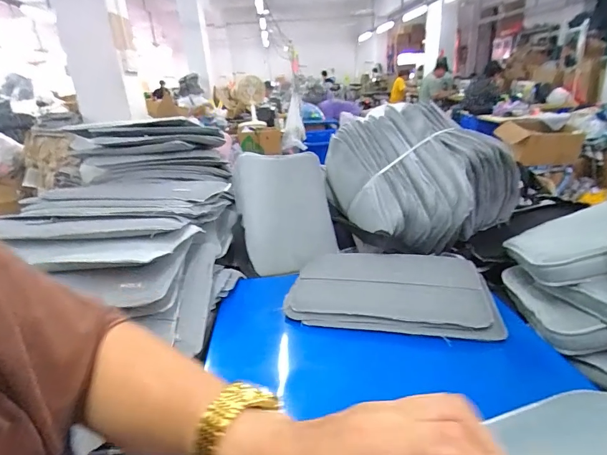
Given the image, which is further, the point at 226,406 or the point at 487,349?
the point at 487,349

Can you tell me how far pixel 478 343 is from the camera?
1.990 feet

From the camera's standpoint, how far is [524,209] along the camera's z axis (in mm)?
958

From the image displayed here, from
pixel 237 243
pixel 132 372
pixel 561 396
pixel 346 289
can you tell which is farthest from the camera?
pixel 237 243

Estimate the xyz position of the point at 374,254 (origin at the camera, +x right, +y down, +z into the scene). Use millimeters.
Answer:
(164, 63, 852)

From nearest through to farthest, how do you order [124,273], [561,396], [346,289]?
[561,396] < [124,273] < [346,289]

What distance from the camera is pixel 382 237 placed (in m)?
0.868

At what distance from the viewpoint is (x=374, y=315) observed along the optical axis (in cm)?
64.9

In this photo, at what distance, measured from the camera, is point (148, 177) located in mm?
1052

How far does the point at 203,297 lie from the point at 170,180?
1.547 feet

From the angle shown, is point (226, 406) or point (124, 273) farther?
point (124, 273)

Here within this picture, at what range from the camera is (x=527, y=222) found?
0.882 m

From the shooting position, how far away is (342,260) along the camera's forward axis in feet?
2.738

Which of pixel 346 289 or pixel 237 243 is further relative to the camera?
pixel 237 243

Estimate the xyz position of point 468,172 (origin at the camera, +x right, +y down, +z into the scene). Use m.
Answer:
(0.381, -0.126, 0.851)

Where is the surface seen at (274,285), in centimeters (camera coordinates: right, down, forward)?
(-6.5, 13.0, 82.3)

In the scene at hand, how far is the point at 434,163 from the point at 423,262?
0.249m

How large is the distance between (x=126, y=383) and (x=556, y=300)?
674 mm

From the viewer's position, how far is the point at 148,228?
621mm

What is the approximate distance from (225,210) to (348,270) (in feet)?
1.405

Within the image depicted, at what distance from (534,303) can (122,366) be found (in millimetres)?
667

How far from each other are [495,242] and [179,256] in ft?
2.399

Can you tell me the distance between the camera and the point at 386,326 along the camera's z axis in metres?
0.639
